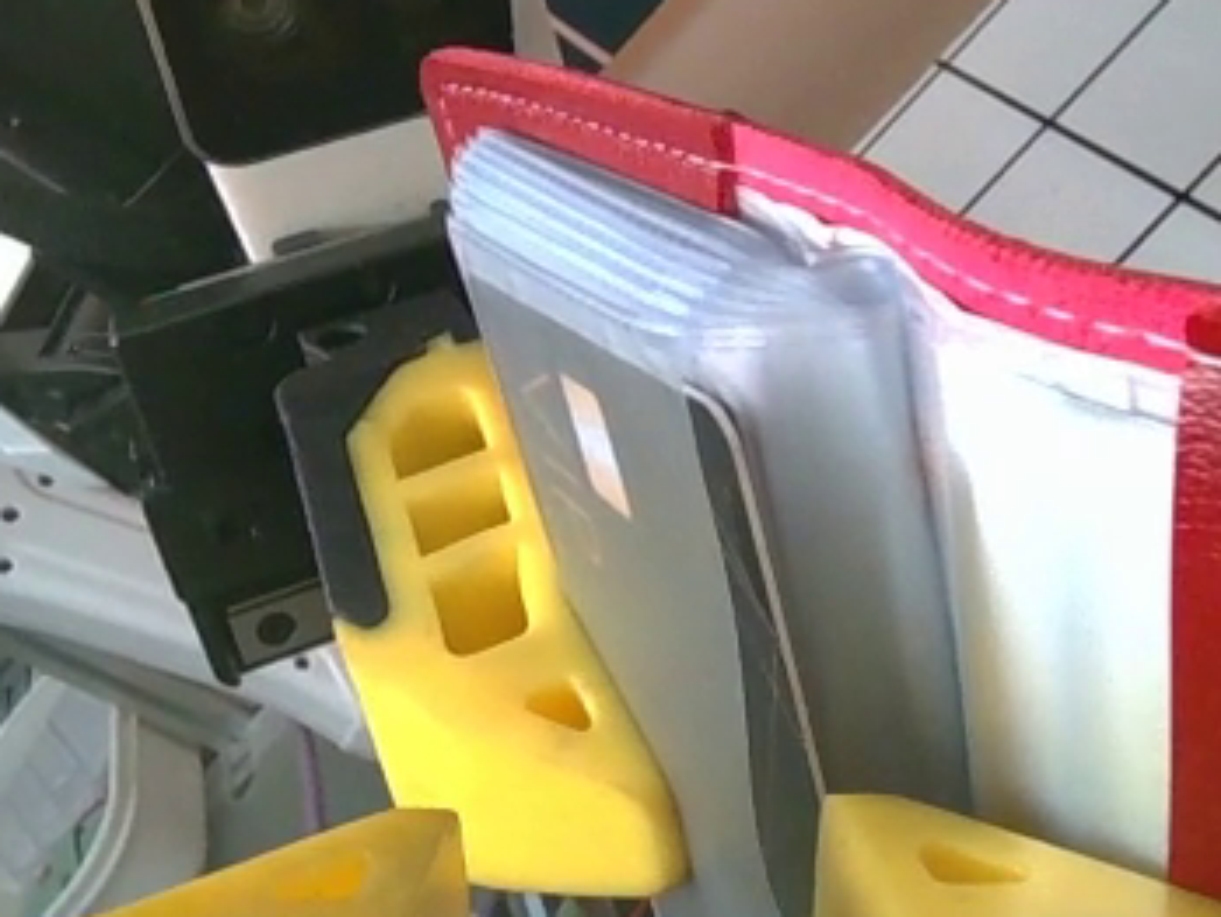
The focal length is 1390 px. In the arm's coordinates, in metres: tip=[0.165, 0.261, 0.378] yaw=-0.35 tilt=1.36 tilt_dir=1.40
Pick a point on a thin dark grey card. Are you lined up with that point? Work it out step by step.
Thin dark grey card: at (701, 666)
Spot straight below the gripper: below the picture
Error right in the picture ≈ 0.003 m
Error up in the picture ≈ 0.017 m
Picture right, in the arm's axes = (cos(yaw), sin(yaw)) = (cos(-0.35), sin(-0.35)) = (0.939, -0.343)
Picture up, in the arm's axes = (-sin(yaw), cos(yaw)) = (0.343, 0.939)
Move = error right × picture right + error up × picture up = 0.003 × (0.939, -0.343) + 0.017 × (0.343, 0.939) = (0.009, 0.015) m
Goal = tip + move = (0.165, 0.261) + (0.009, 0.015) = (0.174, 0.276) m
Distance to move = √(0.009² + 0.015²) = 0.017 m
Lined up (within 0.02 m)? 0.017 < 0.02, so yes
